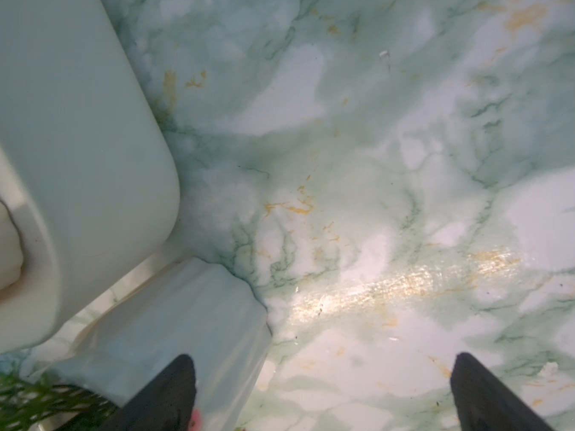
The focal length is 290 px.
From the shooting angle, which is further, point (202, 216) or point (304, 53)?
point (202, 216)

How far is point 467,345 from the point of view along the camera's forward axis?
0.489ft

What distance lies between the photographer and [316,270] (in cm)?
16.3

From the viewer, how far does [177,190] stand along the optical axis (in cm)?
16.3

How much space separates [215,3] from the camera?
13.5 centimetres

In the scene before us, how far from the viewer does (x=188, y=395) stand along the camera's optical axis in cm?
10.5

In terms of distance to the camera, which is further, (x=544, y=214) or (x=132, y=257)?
(x=132, y=257)

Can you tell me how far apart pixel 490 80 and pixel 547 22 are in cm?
2.5

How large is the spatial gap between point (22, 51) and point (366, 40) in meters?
0.123

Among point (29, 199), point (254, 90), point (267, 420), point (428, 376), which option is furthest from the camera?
point (267, 420)

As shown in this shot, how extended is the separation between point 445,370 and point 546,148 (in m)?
0.121

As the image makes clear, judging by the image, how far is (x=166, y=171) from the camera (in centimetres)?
15.3

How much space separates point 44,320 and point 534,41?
8.29 inches

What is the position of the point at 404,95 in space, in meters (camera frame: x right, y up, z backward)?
(0.052, 0.050, -0.121)

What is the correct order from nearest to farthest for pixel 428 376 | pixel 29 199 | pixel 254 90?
pixel 29 199
pixel 254 90
pixel 428 376

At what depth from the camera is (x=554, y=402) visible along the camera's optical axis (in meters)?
0.144

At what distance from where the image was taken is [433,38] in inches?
4.37

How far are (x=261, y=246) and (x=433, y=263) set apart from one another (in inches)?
3.72

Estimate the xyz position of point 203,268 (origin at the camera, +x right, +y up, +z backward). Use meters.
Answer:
(-0.048, -0.029, -0.176)

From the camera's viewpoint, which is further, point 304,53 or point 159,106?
point 159,106

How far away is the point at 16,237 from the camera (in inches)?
4.27

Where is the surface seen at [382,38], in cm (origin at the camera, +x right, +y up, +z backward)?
(4.1, 7.0, -11.7)

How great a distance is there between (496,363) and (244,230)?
0.507 ft
